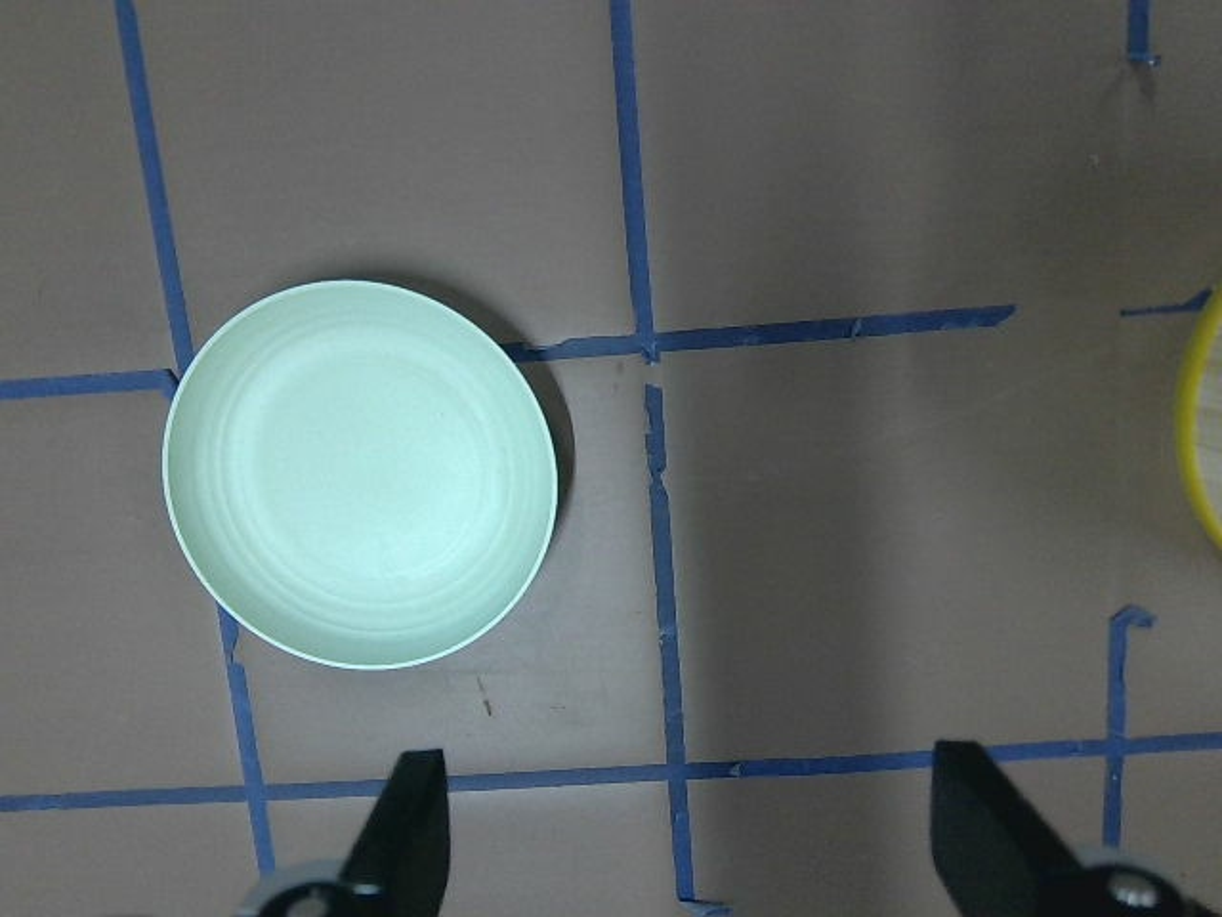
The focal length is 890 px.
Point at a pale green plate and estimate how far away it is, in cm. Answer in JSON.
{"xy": [358, 459], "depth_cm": 46.6}
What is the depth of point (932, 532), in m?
0.47
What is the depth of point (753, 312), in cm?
44.9
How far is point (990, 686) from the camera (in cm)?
48.1
